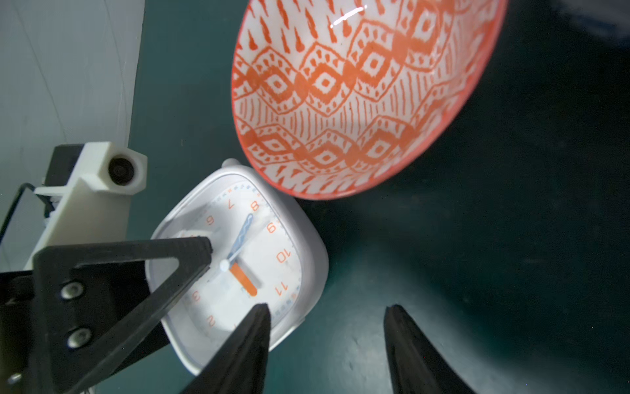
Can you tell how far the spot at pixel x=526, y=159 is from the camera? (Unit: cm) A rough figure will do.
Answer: 9
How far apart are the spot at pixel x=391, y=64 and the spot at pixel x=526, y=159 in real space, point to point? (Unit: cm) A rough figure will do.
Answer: 8
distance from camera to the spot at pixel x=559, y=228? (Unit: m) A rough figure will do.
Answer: 0.09
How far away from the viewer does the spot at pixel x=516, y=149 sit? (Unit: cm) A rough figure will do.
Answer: 10
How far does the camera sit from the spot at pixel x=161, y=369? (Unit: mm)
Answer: 254
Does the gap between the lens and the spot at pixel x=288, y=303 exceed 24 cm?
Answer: no
